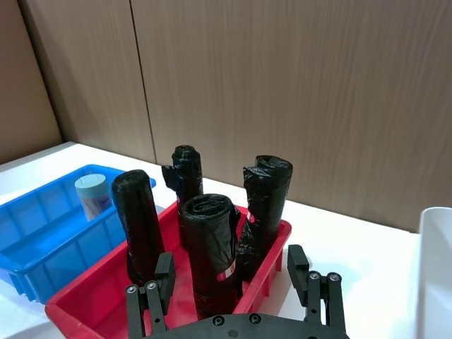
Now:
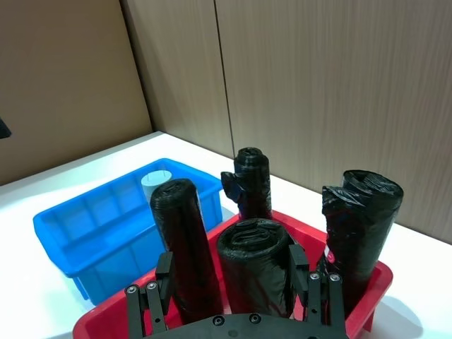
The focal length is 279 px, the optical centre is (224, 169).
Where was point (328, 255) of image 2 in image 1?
[249, 218]
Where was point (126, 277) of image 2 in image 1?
[72, 271]
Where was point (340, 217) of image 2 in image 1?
[256, 188]
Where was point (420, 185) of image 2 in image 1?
[303, 170]
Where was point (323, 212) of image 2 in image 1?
[244, 186]
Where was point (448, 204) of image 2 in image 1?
[321, 181]
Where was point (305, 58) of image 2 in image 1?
[217, 76]
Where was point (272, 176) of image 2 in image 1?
hidden
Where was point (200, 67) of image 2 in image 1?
[118, 78]
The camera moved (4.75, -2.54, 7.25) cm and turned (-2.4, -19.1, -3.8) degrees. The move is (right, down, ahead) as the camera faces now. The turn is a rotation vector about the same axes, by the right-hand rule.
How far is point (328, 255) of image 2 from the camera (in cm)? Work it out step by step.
Match in image 1: (249, 218)
Lens distortion: small
With the camera's turn undone = (249, 218) rotated by (2.4, 19.1, 3.8) degrees = (346, 215)
Disparity in y = 215 − 255 = -40 px
Pixels from centre = 215 − 169 = 46 px
Depth = (focal length × move down − pixels from centre × move ahead) / disparity = (279 × (-2.54) − 46 × 7.25) / (-40) = (-708.66 − 333.5) / (-40) = -1042.16 / (-40) = 26.1 cm
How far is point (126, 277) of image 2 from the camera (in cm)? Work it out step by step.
Match in image 1: (72, 271)
Lens distortion: small
With the camera's turn undone = (72, 271) rotated by (2.4, 19.1, 3.8) degrees = (173, 241)
Disparity in x = 173 − 126 = 47 px
Pixels from centre = 173 − 224 = -51 px
Depth = (focal length × move right − pixels from centre × move ahead) / disparity = (279 × 4.75 − (-51) × 7.25) / 47 = (1325.25 − (-369.75)) / 47 = 1695 / 47 = 36.1 cm
